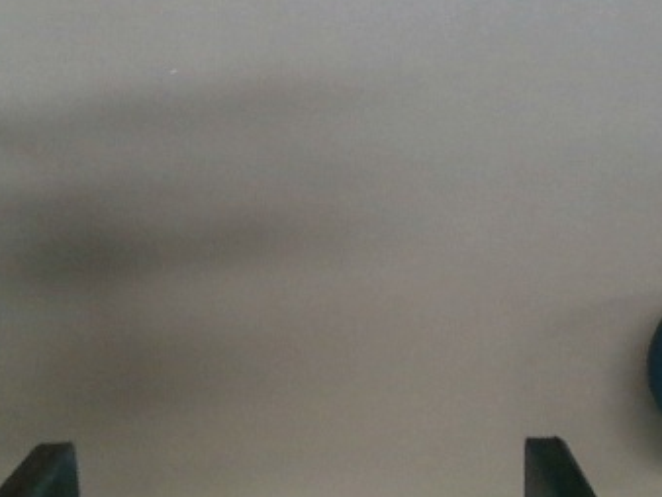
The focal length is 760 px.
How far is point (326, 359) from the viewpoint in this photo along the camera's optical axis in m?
0.626

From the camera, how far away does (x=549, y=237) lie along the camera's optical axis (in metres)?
0.583

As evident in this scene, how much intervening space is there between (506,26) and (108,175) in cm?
31.6

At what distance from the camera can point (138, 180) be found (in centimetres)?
57.9

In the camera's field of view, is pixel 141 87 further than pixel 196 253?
No

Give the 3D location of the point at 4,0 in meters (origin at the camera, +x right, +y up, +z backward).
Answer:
(-0.235, 0.178, -0.536)

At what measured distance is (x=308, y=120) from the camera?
0.558 m

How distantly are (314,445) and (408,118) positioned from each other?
0.288 meters

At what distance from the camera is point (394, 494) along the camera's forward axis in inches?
26.33

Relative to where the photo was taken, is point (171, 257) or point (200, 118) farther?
point (171, 257)

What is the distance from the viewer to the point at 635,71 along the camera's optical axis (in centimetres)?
53.6

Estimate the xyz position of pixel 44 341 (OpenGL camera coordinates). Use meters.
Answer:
(-0.232, -0.074, -0.630)

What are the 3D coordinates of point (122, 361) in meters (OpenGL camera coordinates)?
(-0.169, -0.090, -0.633)

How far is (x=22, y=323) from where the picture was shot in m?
0.625

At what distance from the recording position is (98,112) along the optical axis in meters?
0.562

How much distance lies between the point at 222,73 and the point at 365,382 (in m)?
0.274

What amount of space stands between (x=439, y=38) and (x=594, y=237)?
0.197 meters

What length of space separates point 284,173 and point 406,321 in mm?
154

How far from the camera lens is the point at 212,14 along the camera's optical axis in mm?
534

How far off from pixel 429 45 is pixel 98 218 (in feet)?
0.932

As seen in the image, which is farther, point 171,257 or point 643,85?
point 171,257
